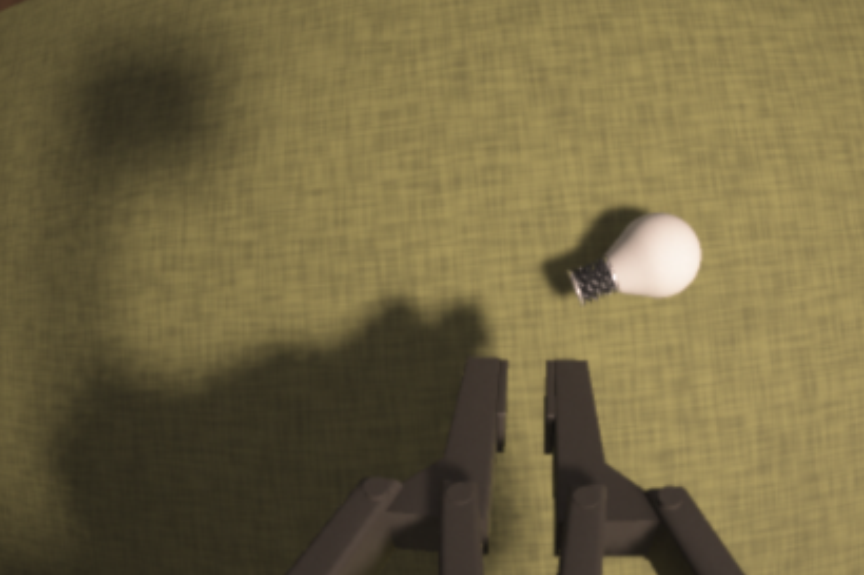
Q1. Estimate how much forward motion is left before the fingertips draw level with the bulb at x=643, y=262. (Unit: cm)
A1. About 4 cm, forward only.

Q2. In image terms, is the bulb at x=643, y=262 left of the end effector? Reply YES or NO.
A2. NO

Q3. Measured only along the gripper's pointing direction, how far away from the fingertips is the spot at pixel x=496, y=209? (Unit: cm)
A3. About 7 cm along the axis.

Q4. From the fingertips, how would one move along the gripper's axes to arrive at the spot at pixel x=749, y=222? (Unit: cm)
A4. About 7 cm right, 1 cm up and 7 cm forward.

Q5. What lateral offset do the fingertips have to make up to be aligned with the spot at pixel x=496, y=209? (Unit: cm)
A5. From here, 1 cm left.

